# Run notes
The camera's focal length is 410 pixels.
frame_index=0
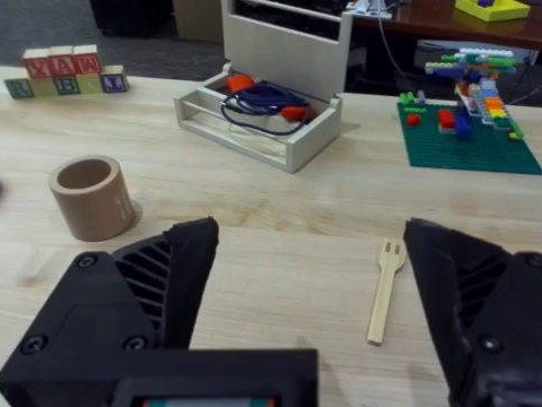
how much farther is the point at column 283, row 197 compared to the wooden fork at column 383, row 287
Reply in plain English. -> 0.100 m farther.
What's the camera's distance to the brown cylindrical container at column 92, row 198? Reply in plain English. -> Roughly 0.372 m.
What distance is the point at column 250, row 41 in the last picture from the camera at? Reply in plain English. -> Its depth is about 0.535 m.
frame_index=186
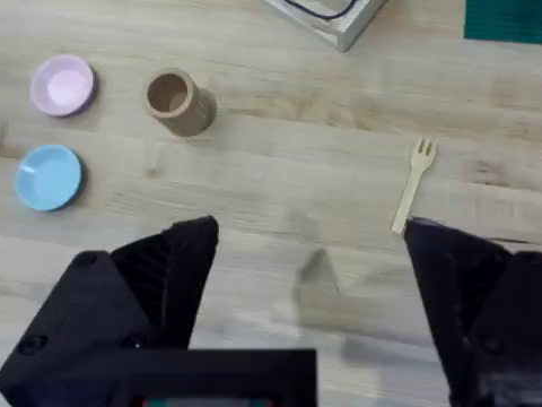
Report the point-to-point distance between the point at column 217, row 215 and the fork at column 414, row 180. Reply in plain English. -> Estimated: 0.225 m.
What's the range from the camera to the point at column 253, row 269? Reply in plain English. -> About 0.459 m.
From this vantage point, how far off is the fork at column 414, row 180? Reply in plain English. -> I'd estimate 0.443 m.
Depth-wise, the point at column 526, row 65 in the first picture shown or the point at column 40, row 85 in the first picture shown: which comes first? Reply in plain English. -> The point at column 40, row 85 in the first picture shown is the nearer one.
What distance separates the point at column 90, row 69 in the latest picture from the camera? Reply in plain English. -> Around 0.522 m.
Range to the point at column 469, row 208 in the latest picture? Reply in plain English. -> 0.432 m or so.
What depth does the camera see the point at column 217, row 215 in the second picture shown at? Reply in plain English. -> Its depth is about 0.476 m.
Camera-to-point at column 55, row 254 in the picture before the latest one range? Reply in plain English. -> I'd estimate 0.390 m.
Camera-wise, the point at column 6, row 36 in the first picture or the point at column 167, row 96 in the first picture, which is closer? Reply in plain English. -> The point at column 167, row 96 in the first picture is closer to the camera.
